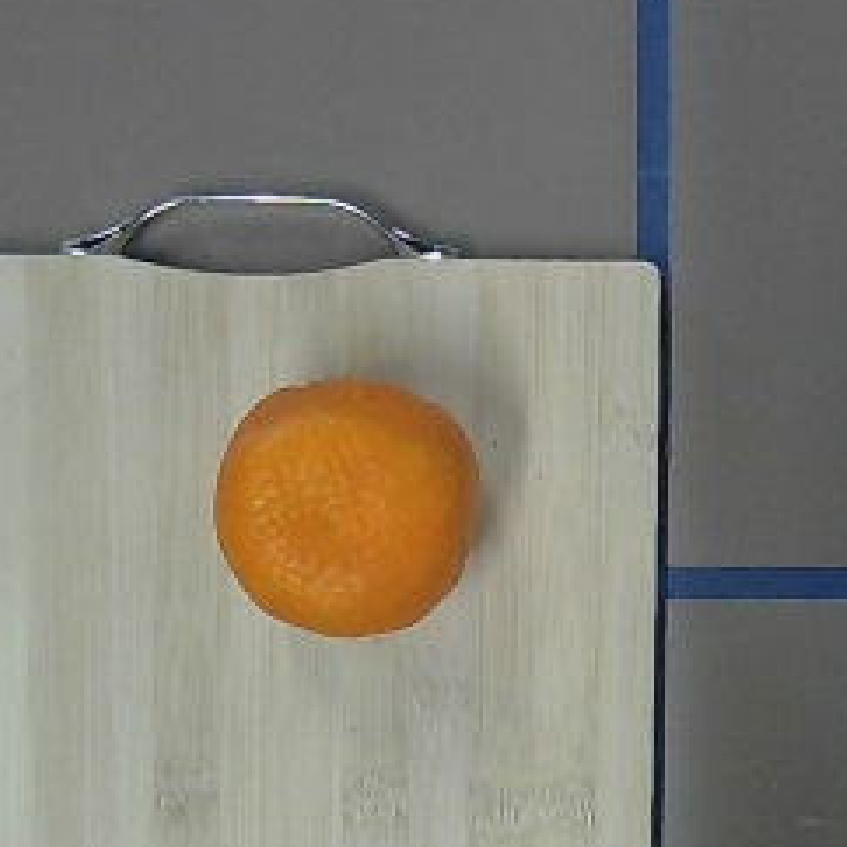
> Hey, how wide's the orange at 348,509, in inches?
2.7 inches
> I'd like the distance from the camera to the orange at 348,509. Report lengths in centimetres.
41.3 centimetres
